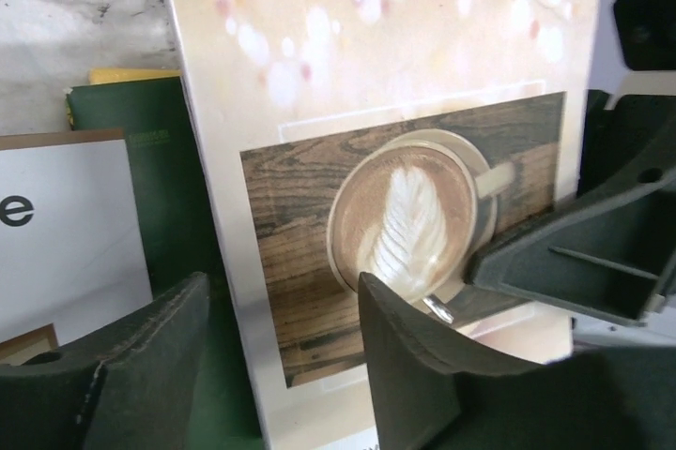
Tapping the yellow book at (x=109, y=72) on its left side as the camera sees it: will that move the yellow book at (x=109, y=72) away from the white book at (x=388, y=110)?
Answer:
no
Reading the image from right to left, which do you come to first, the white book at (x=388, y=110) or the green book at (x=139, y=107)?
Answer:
the white book
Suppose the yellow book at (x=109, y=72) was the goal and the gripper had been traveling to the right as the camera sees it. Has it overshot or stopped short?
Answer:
overshot
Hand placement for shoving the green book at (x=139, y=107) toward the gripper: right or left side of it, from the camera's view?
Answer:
left
